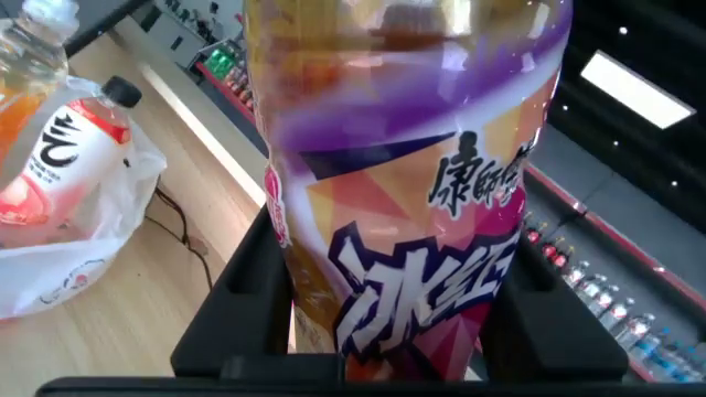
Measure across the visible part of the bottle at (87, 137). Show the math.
True span ≈ 16.4 cm
Opposite edges: (25, 225), (127, 82)
Span in the image = √((127 - 25)² + (225 - 82)²) = 176 px
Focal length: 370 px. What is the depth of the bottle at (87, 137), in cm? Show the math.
Depth = focal length × true span / span in the image = 370 × 16.4 / 176 = 34.5 cm
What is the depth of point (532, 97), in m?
0.063
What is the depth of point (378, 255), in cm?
7.1
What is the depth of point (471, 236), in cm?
7.1
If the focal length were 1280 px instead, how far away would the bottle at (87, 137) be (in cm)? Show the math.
Depth = focal length × true span / span in the image = 1280 × 16.4 / 176 = 119.3 cm
